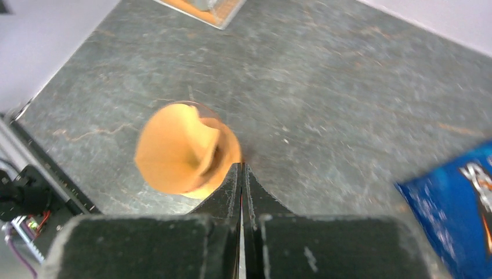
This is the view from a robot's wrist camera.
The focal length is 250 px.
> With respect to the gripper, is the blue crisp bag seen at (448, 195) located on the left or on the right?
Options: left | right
right
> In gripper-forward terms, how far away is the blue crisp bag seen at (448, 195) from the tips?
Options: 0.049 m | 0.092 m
0.092 m
